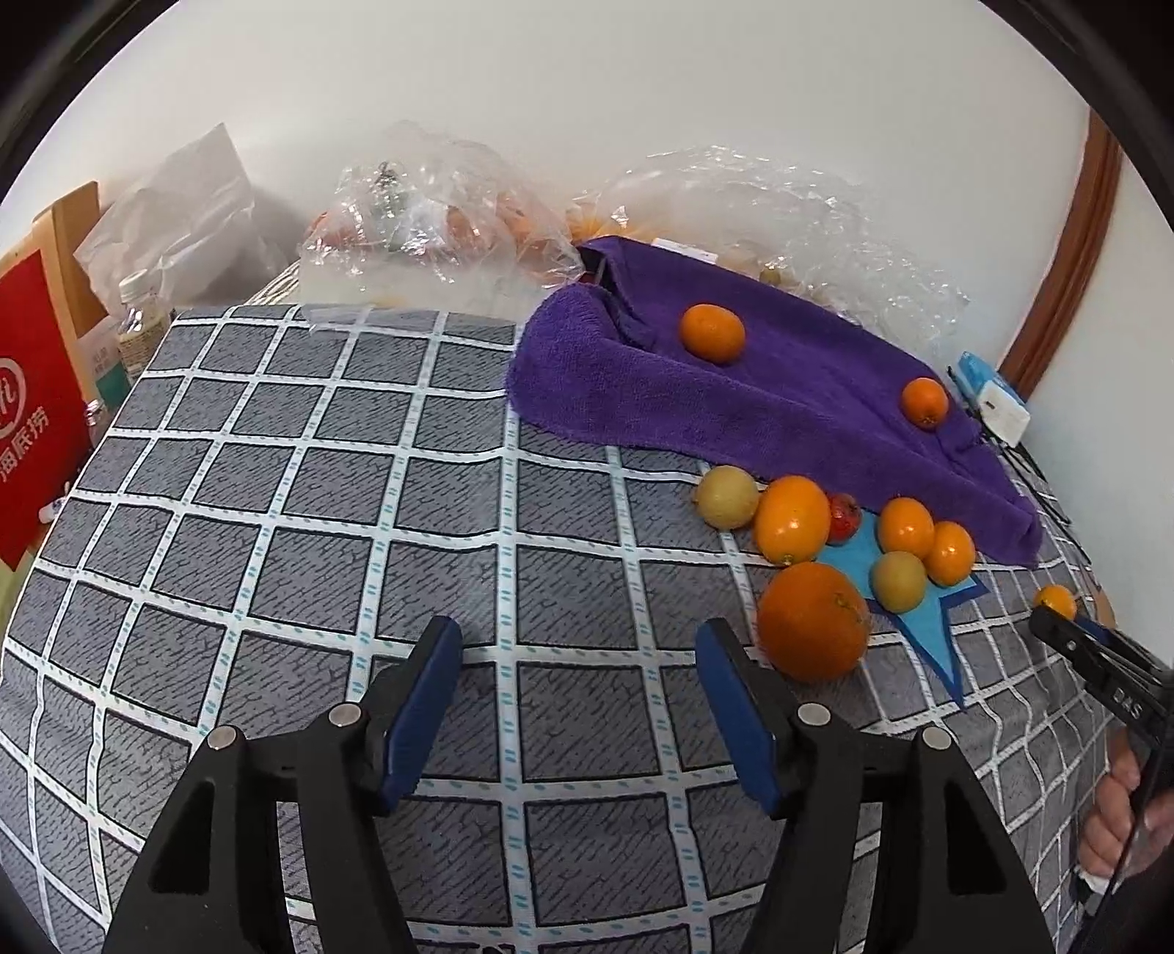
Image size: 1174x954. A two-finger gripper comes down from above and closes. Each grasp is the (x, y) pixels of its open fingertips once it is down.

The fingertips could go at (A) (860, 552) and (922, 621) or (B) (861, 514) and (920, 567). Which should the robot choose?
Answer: A

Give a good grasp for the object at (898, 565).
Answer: [[858, 557], [922, 616]]

